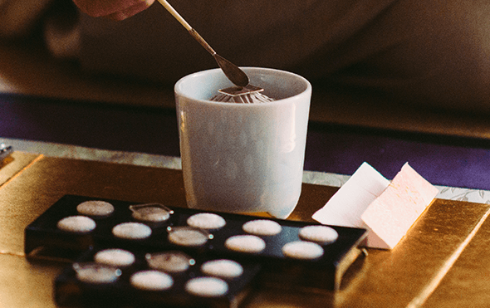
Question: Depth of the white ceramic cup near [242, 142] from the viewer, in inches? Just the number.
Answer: 15

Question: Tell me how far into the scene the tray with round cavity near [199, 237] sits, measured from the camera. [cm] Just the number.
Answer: 37

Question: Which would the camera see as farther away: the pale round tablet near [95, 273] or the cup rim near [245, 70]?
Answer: cup rim

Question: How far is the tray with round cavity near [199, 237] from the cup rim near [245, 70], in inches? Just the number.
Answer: 4

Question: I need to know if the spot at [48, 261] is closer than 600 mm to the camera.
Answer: Yep

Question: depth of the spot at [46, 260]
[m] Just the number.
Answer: 0.38

